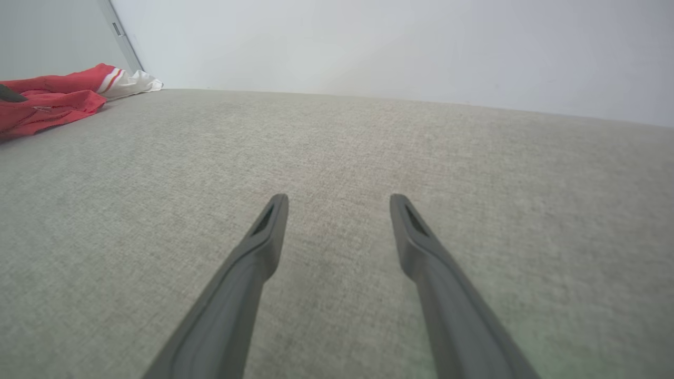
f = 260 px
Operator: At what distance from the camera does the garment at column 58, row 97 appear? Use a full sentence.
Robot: Seen from the camera, the garment at column 58, row 97 lies at a depth of 315 mm.
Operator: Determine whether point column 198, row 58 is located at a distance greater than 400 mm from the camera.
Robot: Yes
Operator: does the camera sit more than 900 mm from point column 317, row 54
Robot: No
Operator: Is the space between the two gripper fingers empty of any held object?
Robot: Yes, the gripper fingers are not holding anything.
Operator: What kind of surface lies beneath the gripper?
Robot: A flat, speckled grey-beige surface
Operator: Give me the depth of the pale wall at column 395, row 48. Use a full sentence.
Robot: The range from the camera to the pale wall at column 395, row 48 is 426 mm.
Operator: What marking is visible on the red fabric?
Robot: The red fabric has white stripes near its edge.
